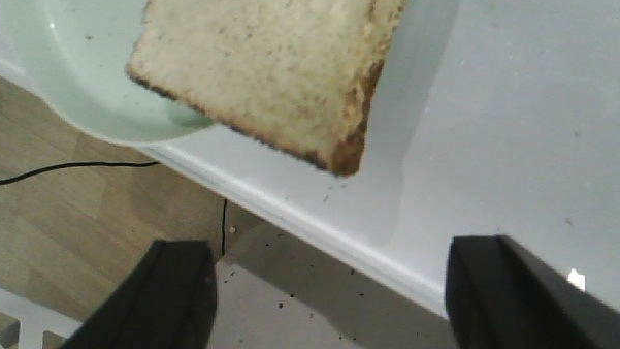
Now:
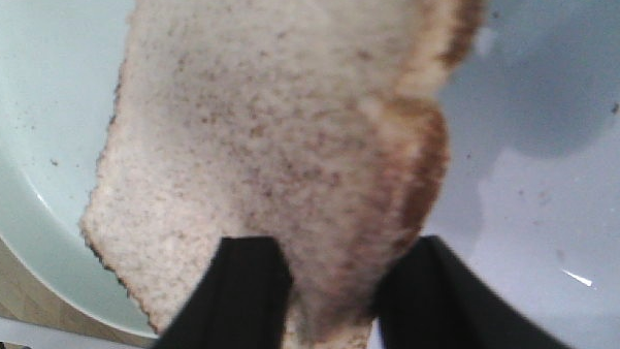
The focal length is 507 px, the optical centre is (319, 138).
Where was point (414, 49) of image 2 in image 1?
out of view
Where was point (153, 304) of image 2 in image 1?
[181, 88]
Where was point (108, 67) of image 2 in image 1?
out of view
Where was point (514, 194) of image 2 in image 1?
out of view
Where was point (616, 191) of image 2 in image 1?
out of view
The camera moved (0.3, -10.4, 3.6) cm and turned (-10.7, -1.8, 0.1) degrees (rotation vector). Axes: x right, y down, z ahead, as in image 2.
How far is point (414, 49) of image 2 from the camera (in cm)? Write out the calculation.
Same point in image 1: out of view, so can't triangulate
Estimated depth: about 9.0 cm
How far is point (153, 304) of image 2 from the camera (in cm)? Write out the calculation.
Same point in image 1: (181, 88)
Lens distortion: small
Without the rotation = (181, 88) rotated by (10.7, 1.8, -0.1) degrees = (193, -10)
Parallax in y = -10 - 304 = -314 px
Pixels from centre = -10 - 138 = -148 px
Depth = (focal length * move down - pixels from centre * move ahead) / parallax = (507 * (-10.4) - (-148) * 3.6) / (-314) = (-5272.8 - (-532.8)) / (-314) = -4740 / (-314) = 15.1 cm
